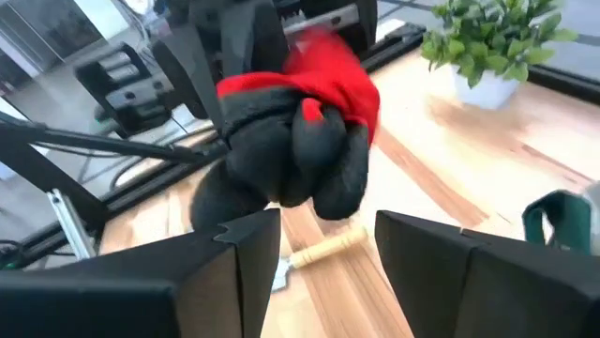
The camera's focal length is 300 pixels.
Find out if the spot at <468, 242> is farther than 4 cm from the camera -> Yes.
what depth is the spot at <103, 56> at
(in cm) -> I'd estimate 18.8 cm.
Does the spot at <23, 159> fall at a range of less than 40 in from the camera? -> Yes.
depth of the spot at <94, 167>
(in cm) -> The camera is 248.3 cm from the spot at <94, 167>.
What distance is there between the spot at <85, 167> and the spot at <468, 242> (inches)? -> Around 122.5 in, point to point.
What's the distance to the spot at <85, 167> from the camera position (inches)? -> The depth is 100.7 in.
